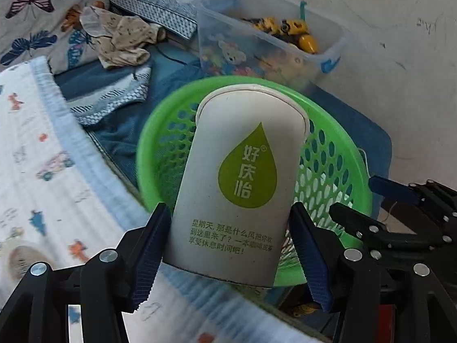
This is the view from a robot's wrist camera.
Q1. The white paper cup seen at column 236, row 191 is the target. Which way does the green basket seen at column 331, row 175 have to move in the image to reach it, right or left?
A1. left

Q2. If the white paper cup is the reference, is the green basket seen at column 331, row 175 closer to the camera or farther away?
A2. farther

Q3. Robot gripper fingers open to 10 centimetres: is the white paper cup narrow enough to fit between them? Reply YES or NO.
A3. YES

